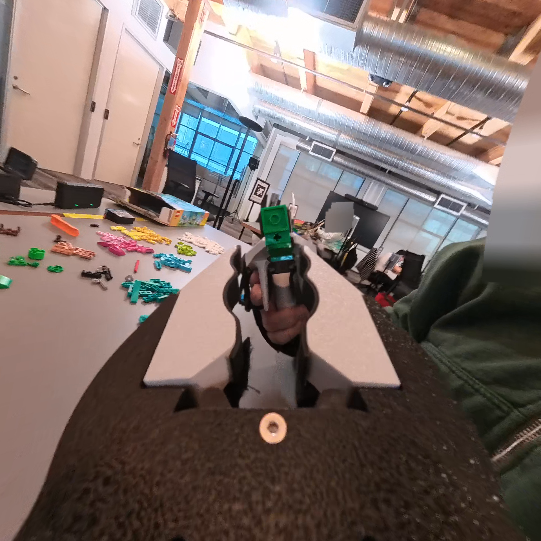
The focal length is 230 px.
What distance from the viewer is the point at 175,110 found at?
3.35 metres

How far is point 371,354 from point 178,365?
0.06 m

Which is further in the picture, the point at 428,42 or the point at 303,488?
the point at 428,42

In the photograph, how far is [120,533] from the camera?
3.7 centimetres

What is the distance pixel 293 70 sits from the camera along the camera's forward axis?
14.733ft

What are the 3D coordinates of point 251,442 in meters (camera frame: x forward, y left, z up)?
(0.047, 0.004, -0.036)

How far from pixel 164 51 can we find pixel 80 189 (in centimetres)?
552.7

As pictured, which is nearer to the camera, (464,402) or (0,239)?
(464,402)

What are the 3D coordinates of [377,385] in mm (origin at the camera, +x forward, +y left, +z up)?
(62, -29, -31)

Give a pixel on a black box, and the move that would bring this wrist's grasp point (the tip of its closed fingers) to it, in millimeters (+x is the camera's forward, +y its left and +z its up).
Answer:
[79, 194], offset (383, 451, 163)

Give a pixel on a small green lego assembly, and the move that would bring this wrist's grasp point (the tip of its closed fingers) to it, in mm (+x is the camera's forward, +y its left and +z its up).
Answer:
[275, 225], offset (-7, -3, 14)

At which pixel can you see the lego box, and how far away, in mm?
[175,215], 743 mm

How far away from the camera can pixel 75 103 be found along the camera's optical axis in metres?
3.39

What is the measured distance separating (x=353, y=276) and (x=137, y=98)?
209.70 inches

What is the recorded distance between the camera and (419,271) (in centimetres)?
331.2

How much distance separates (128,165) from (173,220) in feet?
16.75

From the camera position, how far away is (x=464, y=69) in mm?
2096

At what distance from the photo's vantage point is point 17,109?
285.3 centimetres

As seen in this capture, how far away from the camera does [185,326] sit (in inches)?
3.09

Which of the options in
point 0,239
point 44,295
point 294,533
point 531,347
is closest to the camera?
point 294,533

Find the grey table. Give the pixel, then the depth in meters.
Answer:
(58, 322), 0.232 meters
